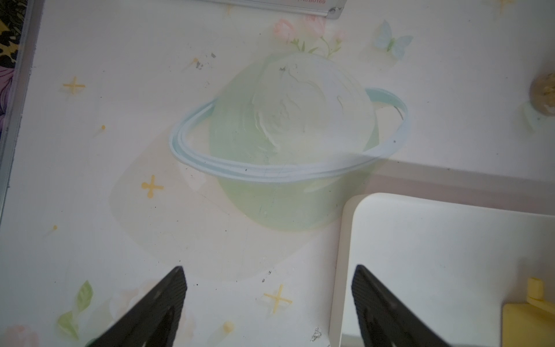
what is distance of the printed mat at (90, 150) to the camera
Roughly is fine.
I'd estimate 0.22 meters.
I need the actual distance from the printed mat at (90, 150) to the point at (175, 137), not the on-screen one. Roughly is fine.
Looks like 0.10 meters.
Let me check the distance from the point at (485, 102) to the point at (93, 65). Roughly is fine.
Just about 0.46 meters.
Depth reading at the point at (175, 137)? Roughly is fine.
Approximately 0.22 meters.
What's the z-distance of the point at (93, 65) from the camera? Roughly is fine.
Approximately 0.22 meters.
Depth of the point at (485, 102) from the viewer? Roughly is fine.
Approximately 0.23 meters.
